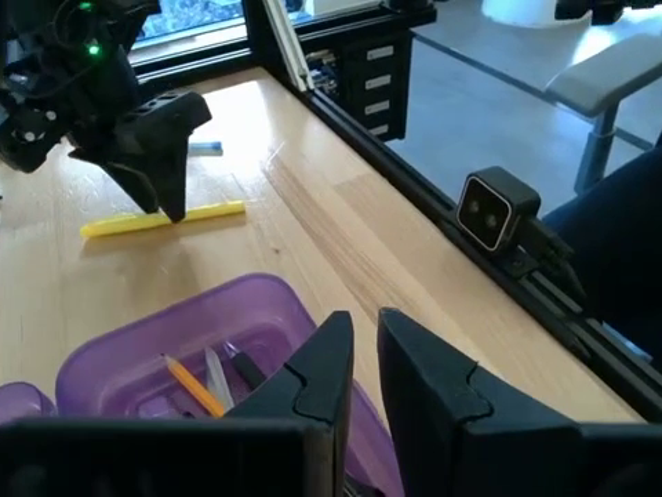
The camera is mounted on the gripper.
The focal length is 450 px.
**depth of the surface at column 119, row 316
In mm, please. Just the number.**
310

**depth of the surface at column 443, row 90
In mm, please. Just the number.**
2617

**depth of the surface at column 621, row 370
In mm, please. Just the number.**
261

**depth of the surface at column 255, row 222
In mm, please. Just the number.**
378

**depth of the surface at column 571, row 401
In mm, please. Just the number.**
254

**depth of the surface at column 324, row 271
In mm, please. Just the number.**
334

